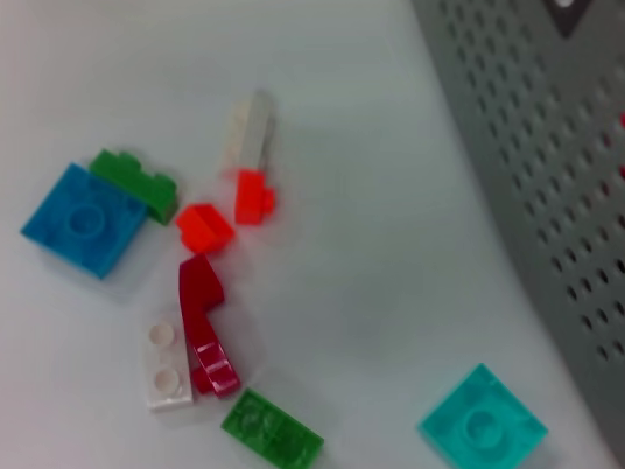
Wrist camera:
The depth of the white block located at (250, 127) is 0.27 meters.
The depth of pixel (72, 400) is 0.24 meters.
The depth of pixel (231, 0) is 0.30 meters.
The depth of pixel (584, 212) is 0.21 meters.
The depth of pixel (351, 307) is 0.26 meters.
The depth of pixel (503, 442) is 0.24 meters.
